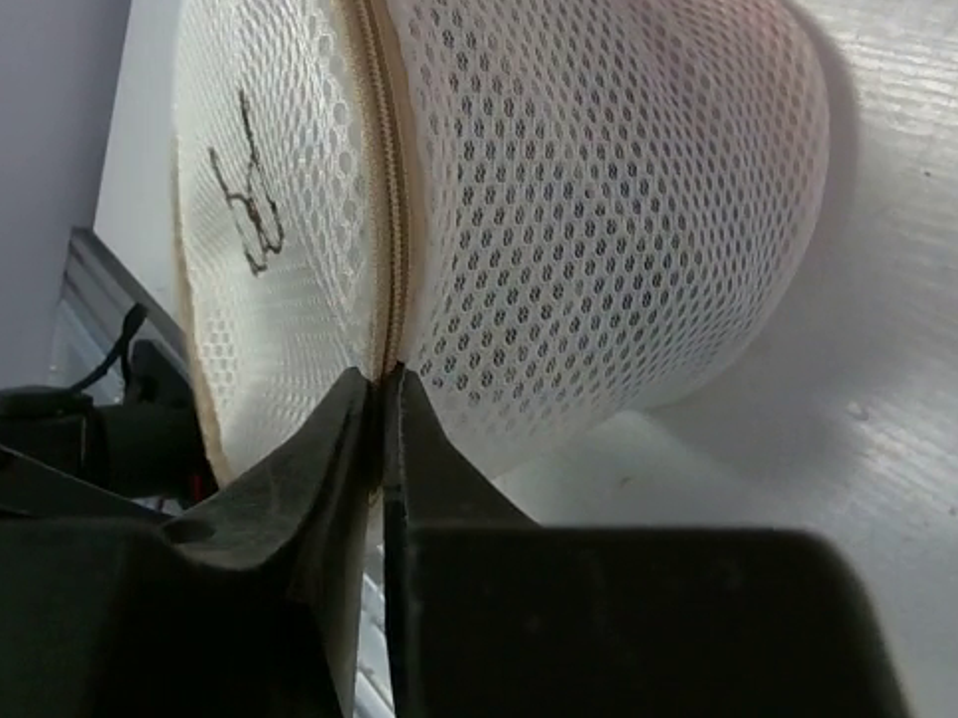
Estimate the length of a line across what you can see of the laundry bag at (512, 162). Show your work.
Physical span ≈ 17.9 cm
Opposite edges: (174, 168), (825, 157)
Span in the image = sqrt((825 - 174)^2 + (168 - 157)^2) = 651 px
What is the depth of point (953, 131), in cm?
20.2
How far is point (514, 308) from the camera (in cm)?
15.7
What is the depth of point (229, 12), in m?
0.167
